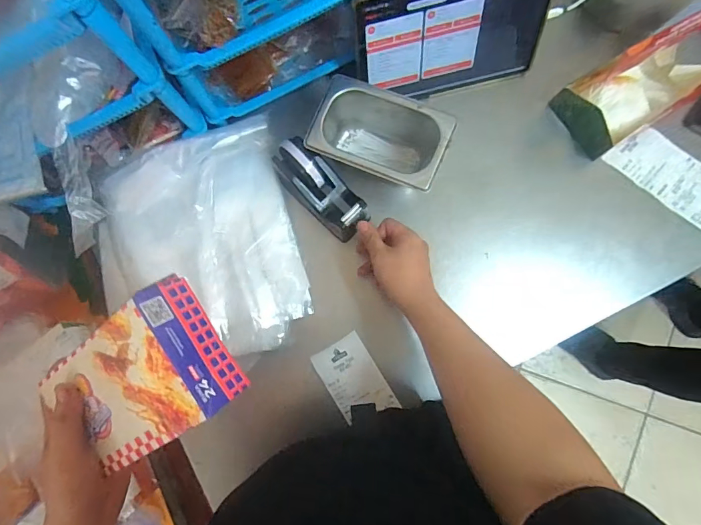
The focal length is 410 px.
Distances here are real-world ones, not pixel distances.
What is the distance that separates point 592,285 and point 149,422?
23.28 inches

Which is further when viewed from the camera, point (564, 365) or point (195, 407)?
point (564, 365)

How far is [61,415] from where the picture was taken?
0.34 metres

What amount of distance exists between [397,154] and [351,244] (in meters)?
0.15

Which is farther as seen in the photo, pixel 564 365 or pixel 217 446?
pixel 564 365

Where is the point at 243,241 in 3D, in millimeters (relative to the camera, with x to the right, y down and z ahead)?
(-159, -31, 592)

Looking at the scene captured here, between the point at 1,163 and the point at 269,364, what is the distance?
0.42 metres

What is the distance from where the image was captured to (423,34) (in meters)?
0.56

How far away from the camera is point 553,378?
1.42 metres

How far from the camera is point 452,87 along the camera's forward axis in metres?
0.65

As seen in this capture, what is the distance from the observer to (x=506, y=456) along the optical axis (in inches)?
14.29

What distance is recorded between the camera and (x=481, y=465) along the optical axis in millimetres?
385

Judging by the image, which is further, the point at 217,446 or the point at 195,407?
the point at 217,446

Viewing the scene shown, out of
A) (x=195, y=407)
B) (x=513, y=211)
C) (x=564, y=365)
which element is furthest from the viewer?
(x=564, y=365)

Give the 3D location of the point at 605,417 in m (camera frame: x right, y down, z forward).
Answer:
(0.795, 0.489, 1.387)

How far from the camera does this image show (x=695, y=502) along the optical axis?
54.77 inches

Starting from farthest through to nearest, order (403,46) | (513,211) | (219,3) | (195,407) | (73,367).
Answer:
(513,211) → (403,46) → (219,3) → (73,367) → (195,407)

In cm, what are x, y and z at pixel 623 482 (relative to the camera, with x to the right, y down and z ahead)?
(86.3, 70.6, 141.4)

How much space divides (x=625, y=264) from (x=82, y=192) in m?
0.75

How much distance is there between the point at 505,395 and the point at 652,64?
53.5cm

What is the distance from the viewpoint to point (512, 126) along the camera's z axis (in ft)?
2.12

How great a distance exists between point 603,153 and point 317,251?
1.371ft

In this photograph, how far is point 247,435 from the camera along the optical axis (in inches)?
22.92
